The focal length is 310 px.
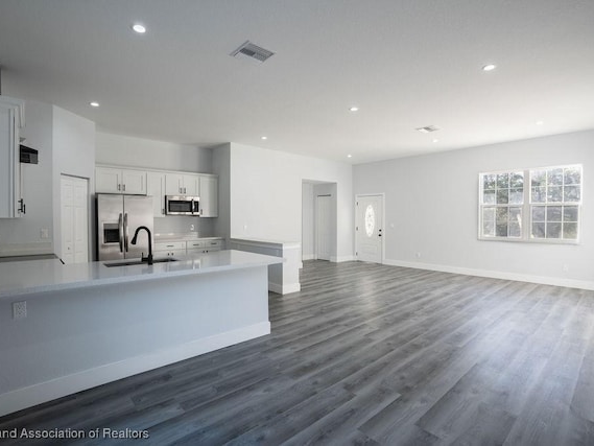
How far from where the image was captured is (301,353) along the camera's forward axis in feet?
10.1

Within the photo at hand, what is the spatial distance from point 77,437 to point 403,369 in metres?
2.47

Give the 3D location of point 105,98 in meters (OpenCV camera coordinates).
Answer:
(-2.57, -1.67, 4.16)

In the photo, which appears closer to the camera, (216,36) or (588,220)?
(216,36)

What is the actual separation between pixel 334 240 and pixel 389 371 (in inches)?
259

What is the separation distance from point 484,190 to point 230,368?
681cm

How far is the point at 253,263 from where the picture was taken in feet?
9.72

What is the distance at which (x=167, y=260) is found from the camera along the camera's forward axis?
3.28 m

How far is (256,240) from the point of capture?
224 inches

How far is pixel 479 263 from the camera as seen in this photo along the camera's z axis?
282 inches

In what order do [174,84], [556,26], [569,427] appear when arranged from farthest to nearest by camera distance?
[174,84]
[556,26]
[569,427]

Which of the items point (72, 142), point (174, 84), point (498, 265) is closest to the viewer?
point (174, 84)

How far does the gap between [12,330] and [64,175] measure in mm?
3334

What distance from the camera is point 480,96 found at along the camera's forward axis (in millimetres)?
4116

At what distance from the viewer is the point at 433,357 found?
303cm

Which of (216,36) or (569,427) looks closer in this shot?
(569,427)

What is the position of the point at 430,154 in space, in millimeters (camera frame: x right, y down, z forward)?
(3363, -1733, 7902)

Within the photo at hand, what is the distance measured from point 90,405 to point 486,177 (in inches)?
311

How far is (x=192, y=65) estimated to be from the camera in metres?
3.28

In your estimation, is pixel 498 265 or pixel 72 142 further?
pixel 498 265

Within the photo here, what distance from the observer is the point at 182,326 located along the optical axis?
293 cm

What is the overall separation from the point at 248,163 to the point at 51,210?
12.3 feet

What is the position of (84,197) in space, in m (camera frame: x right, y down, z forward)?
(-3.56, -0.42, 5.17)
